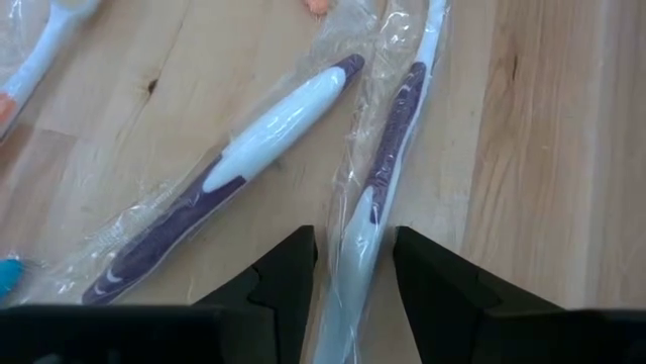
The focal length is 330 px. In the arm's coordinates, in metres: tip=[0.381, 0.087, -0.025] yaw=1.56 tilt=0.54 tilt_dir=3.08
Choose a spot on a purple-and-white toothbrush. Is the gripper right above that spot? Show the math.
Purple-and-white toothbrush: at (392, 152)
Where the gripper would land: (354, 239)
Offset right in the picture ≈ 0.010 m
Offset up in the picture ≈ 0.026 m
Picture right, in the arm's axes = (cos(yaw), sin(yaw)) = (cos(1.56), sin(1.56)) = (0.011, 1.000)
Picture up, in the arm's axes = (-sin(yaw), cos(yaw)) = (-1.000, 0.011)
Move = offset right * picture right + offset up * picture up = 0.010 * (0.011, 1.000) + 0.026 * (-1.000, 0.011) = (-0.026, 0.010) m
Goal = tip + move = (0.381, 0.087) + (-0.026, 0.010) = (0.355, 0.097) m
Length of the move = sqrt((-0.026)^2 + 0.010^2) = 0.028 m
Lined up (within 0.02 m)? 0.028 >= 0.02, so no
